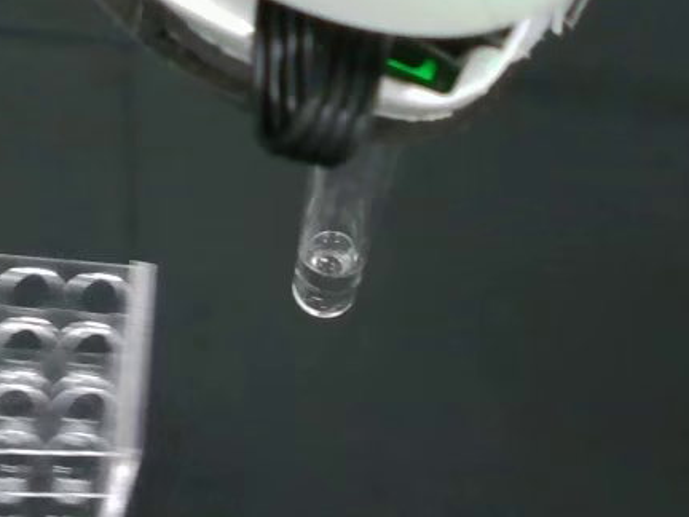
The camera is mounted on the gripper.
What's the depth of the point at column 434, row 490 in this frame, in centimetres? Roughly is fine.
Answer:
Seen from the camera, the point at column 434, row 490 lies at a depth of 44 centimetres.
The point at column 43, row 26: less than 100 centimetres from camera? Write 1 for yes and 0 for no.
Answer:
1
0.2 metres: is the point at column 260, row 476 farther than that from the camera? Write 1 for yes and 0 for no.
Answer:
1
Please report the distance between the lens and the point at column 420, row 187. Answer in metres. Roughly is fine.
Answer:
The z-distance from the camera to the point at column 420, row 187 is 0.56 metres.
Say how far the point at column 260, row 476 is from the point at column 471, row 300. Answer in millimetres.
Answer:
The estimated distance from the point at column 471, row 300 to the point at column 260, row 476 is 159 millimetres.
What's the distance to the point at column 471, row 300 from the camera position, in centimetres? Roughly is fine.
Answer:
The point at column 471, row 300 has a depth from the camera of 52 centimetres.
